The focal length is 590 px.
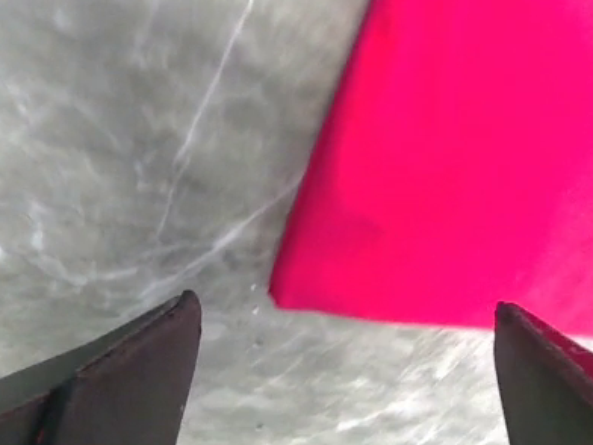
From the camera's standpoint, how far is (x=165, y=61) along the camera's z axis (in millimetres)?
173

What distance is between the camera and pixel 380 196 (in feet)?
0.67

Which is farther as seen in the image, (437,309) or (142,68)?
(437,309)

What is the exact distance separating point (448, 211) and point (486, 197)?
17 mm

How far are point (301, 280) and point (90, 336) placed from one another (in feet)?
0.24

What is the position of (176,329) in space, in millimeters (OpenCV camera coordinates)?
(-26, 24, 135)

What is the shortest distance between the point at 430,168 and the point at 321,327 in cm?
7.6

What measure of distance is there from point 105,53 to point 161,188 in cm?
4.2

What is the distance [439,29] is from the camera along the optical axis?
18.9 centimetres

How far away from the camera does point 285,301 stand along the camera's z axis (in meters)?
0.21

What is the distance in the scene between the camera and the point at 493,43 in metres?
0.20

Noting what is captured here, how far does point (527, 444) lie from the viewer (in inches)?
4.44

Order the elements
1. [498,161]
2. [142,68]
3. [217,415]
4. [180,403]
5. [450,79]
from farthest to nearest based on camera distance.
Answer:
[217,415] → [498,161] → [450,79] → [142,68] → [180,403]

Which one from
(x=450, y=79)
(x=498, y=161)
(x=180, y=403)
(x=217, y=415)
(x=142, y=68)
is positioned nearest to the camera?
(x=180, y=403)

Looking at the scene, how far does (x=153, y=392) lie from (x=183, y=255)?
0.272 ft

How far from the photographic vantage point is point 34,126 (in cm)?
17.0

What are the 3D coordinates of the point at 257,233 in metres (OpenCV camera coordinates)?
(-0.013, 0.004, 0.207)

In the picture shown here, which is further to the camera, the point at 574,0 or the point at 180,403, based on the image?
the point at 574,0

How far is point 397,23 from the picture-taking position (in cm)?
18.4

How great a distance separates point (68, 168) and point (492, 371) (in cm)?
21.5

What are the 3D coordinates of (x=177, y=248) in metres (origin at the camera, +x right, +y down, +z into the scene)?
(-0.038, 0.009, 0.200)

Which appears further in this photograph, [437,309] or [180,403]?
[437,309]

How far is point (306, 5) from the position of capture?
0.583ft
